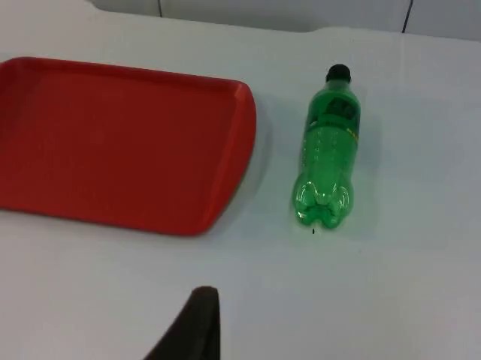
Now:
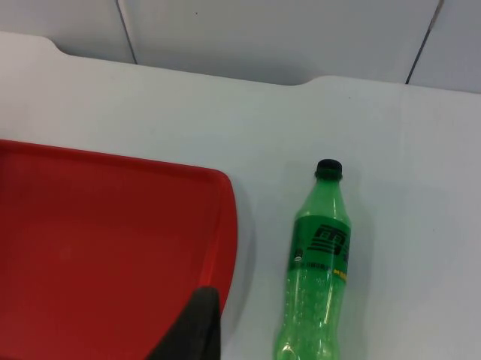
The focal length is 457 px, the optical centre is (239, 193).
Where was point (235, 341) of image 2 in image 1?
[255, 199]
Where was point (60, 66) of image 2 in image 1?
[98, 17]
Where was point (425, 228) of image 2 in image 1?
[426, 125]
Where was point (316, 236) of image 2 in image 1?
[329, 105]
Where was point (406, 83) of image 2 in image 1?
[403, 32]
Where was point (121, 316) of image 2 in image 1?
[148, 180]
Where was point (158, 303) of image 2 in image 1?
[183, 171]
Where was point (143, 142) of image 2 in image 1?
[170, 66]
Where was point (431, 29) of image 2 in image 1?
out of view
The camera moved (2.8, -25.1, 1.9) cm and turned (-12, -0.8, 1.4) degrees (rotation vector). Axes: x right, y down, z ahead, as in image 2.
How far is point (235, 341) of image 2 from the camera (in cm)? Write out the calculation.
In image 1: (255, 199)
Lens distortion: small
Without the rotation = (255, 199) rotated by (12, 0.8, -1.4) degrees = (261, 102)
Disparity in y = 102 - 341 = -239 px
Pixels from centre = 102 - 193 = -91 px
Depth = (focal length * move down - pixels from centre * move ahead) / disparity = (457 * (-25.1) - (-91) * 1.9) / (-239) = (-11470.7 - (-172.9)) / (-239) = -11297.8 / (-239) = 47.3 cm
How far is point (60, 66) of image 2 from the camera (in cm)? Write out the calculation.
In image 1: (98, 17)
Lens distortion: small
Without the rotation = (98, 17) rotated by (12, 0.8, -1.4) degrees = (84, -99)
Disparity in y = -99 - 66 = -165 px
Pixels from centre = -99 - 193 = -292 px
Depth = (focal length * move down - pixels from centre * move ahead) / disparity = (457 * (-25.1) - (-292) * 1.9) / (-165) = (-11470.7 - (-554.8)) / (-165) = -10915.9 / (-165) = 66.2 cm
